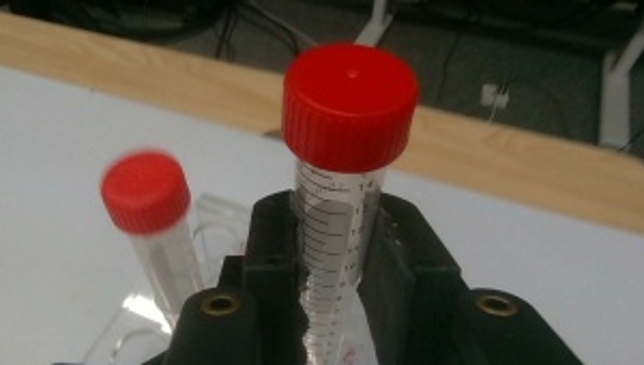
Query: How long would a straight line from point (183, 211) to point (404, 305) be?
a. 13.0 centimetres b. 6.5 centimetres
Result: b.
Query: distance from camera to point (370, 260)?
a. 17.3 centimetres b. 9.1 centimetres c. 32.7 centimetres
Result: b.
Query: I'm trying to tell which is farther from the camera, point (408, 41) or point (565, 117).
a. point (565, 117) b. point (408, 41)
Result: b.
